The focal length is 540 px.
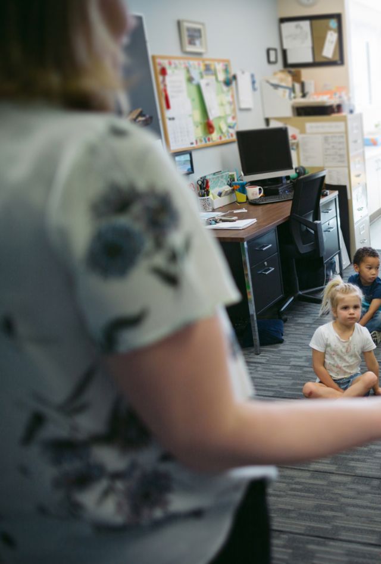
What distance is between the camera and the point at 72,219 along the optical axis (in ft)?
1.14

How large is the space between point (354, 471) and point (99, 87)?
1.99m

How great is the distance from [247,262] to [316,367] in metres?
0.86

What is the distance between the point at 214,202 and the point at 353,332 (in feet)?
6.11

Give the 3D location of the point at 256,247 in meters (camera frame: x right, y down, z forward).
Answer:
(0.40, -0.21, 3.29)

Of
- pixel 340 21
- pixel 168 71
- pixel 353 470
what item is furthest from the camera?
pixel 340 21

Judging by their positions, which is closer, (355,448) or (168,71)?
(355,448)

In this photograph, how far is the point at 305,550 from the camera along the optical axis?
168 centimetres

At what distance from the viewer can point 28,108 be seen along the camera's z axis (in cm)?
39

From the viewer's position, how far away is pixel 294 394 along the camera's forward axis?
8.80 feet

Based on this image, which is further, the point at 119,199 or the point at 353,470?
the point at 353,470

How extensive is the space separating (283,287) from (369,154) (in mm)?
2598

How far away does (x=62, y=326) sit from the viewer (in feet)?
1.28

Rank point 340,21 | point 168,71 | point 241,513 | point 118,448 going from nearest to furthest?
1. point 118,448
2. point 241,513
3. point 168,71
4. point 340,21

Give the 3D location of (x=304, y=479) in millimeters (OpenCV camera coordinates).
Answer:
(429, 745, 2033)

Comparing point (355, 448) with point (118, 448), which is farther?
point (355, 448)

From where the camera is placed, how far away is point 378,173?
241 inches

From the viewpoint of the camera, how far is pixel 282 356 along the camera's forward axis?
10.4ft

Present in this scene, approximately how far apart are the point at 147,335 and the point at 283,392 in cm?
246

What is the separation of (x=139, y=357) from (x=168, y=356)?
2 centimetres

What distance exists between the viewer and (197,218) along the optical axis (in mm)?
393

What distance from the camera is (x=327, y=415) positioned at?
47cm

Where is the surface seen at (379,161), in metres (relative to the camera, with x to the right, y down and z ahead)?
(2.12, -1.35, 6.07)
